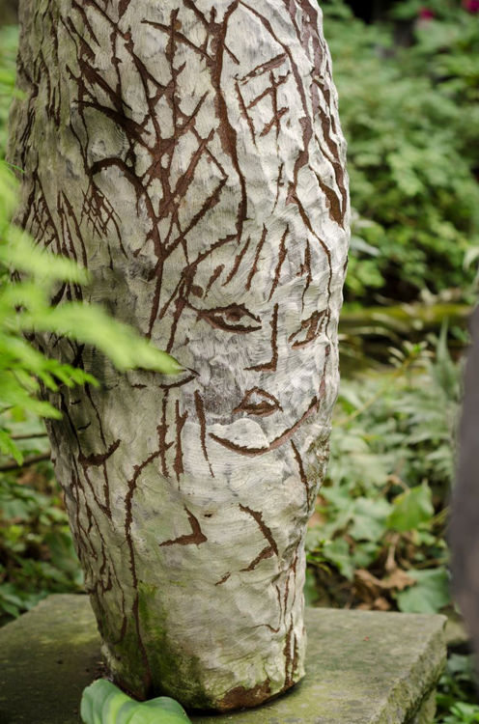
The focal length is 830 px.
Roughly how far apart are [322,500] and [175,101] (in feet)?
8.07

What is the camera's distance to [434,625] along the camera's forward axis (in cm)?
222

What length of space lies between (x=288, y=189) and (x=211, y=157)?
168 mm

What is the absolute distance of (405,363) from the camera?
317 centimetres

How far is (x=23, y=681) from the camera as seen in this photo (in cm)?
196

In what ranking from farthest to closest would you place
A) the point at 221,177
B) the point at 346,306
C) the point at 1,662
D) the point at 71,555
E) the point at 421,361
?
the point at 346,306 → the point at 421,361 → the point at 71,555 → the point at 1,662 → the point at 221,177

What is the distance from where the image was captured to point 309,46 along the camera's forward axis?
1.64 meters

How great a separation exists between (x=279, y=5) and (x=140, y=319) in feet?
2.17

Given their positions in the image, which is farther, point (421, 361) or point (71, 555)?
point (421, 361)

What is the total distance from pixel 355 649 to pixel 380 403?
213 centimetres

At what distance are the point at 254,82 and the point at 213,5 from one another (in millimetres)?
158

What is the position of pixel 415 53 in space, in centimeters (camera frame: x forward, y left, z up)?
(806, -172, 301)

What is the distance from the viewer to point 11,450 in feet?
4.55

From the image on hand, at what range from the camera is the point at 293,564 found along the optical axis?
6.03ft

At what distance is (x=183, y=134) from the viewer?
1566 millimetres

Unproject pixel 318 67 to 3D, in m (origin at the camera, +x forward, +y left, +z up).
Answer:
(1.66, -0.16, 0.59)

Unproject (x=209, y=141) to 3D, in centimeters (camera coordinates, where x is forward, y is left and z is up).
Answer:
(156, 6, 42)

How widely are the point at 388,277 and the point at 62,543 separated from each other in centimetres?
436

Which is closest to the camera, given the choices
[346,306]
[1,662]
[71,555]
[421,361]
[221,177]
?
[221,177]

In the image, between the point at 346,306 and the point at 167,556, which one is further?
the point at 346,306

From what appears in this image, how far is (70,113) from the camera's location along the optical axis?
1.63m

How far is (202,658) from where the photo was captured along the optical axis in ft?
5.79
